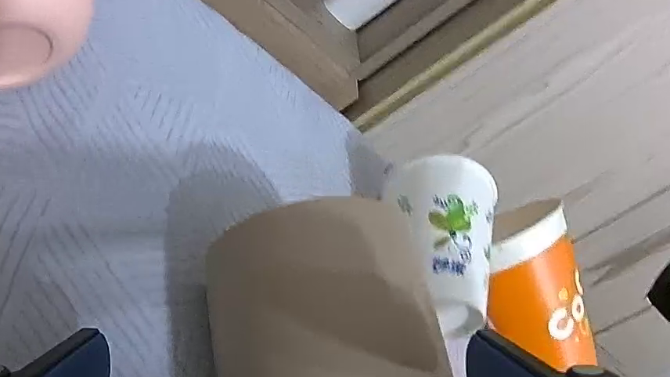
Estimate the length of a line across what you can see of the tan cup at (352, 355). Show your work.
Real size ≈ 6.7 cm
Edges: (216, 373), (443, 344)
Apparent size = √((443 − 216)² + (373 − 344)²) = 229 px
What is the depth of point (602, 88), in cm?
59.2
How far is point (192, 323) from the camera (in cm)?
20.1
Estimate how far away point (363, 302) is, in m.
0.159
